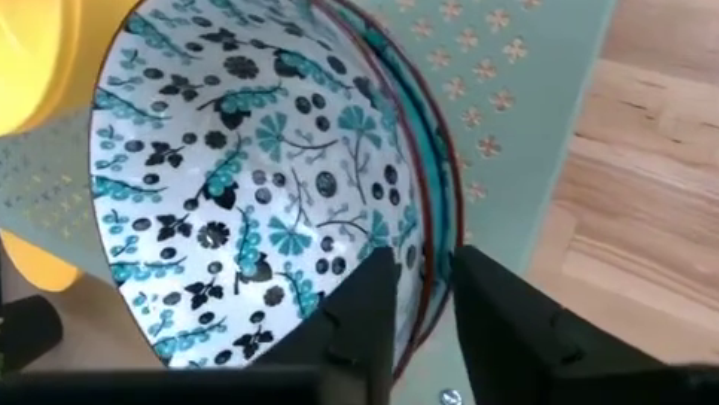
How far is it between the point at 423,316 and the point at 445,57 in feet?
0.29

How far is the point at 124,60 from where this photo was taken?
14.0 cm

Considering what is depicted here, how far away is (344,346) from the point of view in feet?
0.21

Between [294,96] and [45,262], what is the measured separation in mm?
473

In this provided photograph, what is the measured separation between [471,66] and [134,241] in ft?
0.41

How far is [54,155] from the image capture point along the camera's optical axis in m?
0.26

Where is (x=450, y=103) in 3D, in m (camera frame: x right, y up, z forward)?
(0.031, 0.034, 0.162)

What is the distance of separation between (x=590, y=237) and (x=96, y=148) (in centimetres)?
27.3

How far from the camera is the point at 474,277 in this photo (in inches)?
3.40

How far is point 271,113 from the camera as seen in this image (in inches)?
6.49

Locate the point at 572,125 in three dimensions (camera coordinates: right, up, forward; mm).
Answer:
(67, 24, 147)

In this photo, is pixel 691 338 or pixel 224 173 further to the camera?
pixel 691 338

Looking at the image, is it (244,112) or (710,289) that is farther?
(710,289)

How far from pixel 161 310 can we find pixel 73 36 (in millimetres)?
101

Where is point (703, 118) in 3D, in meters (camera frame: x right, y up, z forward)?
(0.190, 0.046, 0.253)

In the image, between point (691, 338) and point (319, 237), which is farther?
point (691, 338)

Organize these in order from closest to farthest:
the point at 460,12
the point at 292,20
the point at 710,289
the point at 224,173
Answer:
the point at 292,20 → the point at 460,12 → the point at 224,173 → the point at 710,289

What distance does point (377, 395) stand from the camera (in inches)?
2.86

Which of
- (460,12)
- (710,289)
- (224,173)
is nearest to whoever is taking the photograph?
(460,12)

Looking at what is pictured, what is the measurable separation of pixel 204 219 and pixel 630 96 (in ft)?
0.79

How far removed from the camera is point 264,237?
0.580 feet

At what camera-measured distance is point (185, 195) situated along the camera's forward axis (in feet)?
0.56

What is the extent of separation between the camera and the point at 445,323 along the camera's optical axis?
18.6 cm
